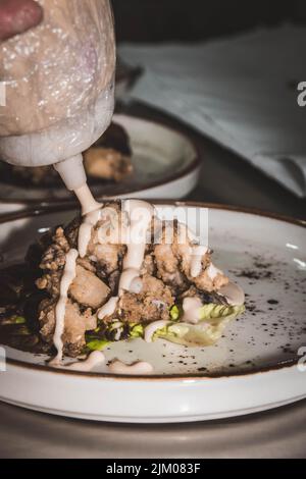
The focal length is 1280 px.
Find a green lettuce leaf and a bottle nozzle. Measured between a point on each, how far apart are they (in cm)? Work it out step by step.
Green lettuce leaf: pixel (202, 327), depth ≈ 84.8 cm
Bottle nozzle: pixel (72, 172), depth ≈ 82.3 cm
Difference in the image plane ≈ 13.2 cm
Depth difference = 84.8 - 82.3 = 2.5 cm
Total distance = √(difference in the image plane² + depth difference²) = √(13.2² + 2.5²) = 13.4 cm
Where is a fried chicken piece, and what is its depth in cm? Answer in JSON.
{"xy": [182, 261], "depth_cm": 87.6}
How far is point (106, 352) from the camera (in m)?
0.834
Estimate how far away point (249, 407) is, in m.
0.771
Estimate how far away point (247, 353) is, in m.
0.838
